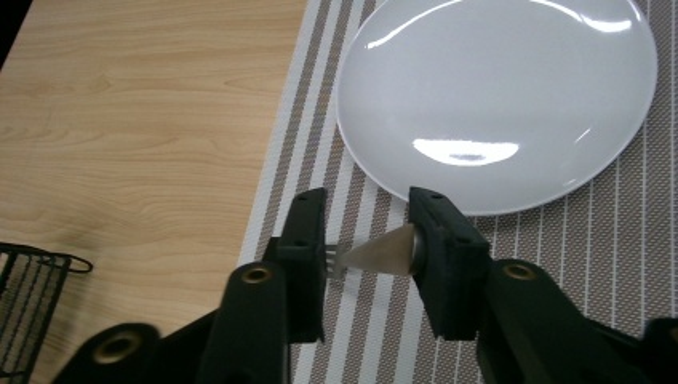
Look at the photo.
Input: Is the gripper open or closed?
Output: It is partly open, with a pale, tapered object between its fingertips.
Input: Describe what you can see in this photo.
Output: Two black gripper fingers reach into view, with a pale, tapered object between their tips. Behind them, a shiny white plate sits on a grey and white striped placemat on a light wood-look surface. Part of a black wire basket or rack shows at the lower left.
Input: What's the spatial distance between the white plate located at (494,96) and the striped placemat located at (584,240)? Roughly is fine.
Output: roughly 11 centimetres
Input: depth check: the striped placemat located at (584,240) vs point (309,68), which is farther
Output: The more distant is point (309,68).
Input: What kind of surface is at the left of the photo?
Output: A light wood-grain surface, likely a tabletop.
